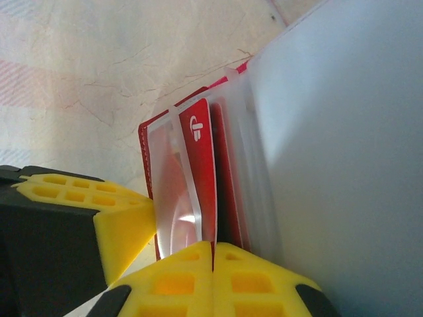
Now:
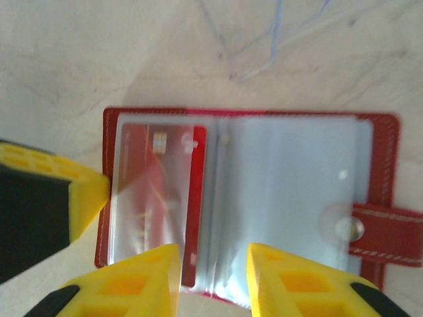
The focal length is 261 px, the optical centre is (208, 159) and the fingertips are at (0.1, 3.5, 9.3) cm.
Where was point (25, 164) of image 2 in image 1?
[54, 194]
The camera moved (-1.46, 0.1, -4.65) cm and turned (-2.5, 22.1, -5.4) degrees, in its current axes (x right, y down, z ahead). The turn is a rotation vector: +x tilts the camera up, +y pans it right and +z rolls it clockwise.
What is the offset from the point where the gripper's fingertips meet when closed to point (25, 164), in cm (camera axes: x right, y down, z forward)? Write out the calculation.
Match in image 1: (54, 194)
Lens distortion: small
Corrected for the turn = (54, 194) rotated by (2.5, -22.1, 5.4) degrees = (-136, 168)
Shift in x = -136 - 25 = -161 px
Pixels from centre = -136 - 208 = -344 px
Depth = (focal length · move right - pixels from centre · move ahead) / shift = (261 · (-1.46) - (-344) · (-4.65)) / (-161) = (-381.06 - 1599.6) / (-161) = -1980.66 / (-161) = 12.3 cm
Right of the camera = (x - centre x) · depth / focal length = (25 - 208) · 12.3 / 261 = -8.6 cm
Down from the camera = (y - centre y) · depth / focal length = (164 - 159) · 12.3 / 261 = 0.2 cm
From the fingertips = (right, down, depth) - fingertips = (-8.6, 0.2, 12.3) - (0.1, 3.5, 9.3) = (-8.7, -3.3, 3.0) cm
Would the fingertips close on that exact spot? no
